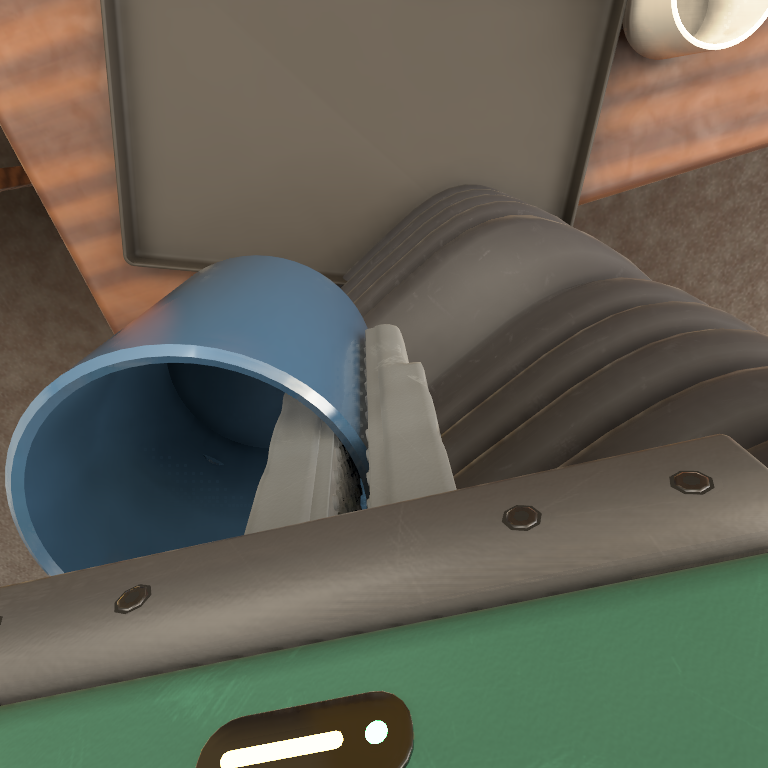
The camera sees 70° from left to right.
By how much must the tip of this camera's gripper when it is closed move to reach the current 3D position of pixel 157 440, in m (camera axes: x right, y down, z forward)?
(-0.071, 0.026, 0.004)

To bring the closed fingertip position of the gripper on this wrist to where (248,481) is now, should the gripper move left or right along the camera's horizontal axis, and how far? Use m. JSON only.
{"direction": "left", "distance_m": 0.043}

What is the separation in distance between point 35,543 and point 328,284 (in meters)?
0.113

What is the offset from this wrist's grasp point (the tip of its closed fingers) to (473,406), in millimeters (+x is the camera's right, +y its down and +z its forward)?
(67, 22, 185)

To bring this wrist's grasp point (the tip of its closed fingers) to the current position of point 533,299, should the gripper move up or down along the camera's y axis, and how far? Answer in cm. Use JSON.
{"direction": "up", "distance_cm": 5.3}

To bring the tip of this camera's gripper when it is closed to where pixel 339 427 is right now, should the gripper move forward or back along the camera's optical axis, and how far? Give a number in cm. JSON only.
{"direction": "back", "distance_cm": 6.8}

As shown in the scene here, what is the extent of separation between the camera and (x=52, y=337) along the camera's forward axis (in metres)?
1.377

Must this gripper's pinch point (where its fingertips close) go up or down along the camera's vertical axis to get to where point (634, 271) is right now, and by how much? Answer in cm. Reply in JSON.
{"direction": "up", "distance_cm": 7.3}

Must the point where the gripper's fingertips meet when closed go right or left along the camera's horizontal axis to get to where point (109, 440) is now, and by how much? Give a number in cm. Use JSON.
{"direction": "left", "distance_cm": 7.4}

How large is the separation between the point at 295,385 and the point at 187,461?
10.3 centimetres

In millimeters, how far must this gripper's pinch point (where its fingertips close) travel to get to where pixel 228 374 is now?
58

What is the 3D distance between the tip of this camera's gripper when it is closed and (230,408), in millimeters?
63

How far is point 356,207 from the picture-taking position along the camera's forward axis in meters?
0.566

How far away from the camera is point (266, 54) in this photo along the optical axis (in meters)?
0.506

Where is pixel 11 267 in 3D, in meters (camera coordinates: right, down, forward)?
(-0.879, -0.275, 1.300)

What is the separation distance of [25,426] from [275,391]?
0.104 meters

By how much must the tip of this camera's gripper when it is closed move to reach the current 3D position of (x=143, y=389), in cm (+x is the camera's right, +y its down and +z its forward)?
(-7.4, 0.9, 0.2)

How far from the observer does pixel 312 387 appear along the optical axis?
11.5cm

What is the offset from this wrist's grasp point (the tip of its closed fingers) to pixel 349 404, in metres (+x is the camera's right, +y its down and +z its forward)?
(-0.001, 0.011, -0.059)

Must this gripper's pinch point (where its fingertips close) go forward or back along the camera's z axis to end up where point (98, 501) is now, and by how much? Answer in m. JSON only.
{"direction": "back", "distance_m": 0.032}
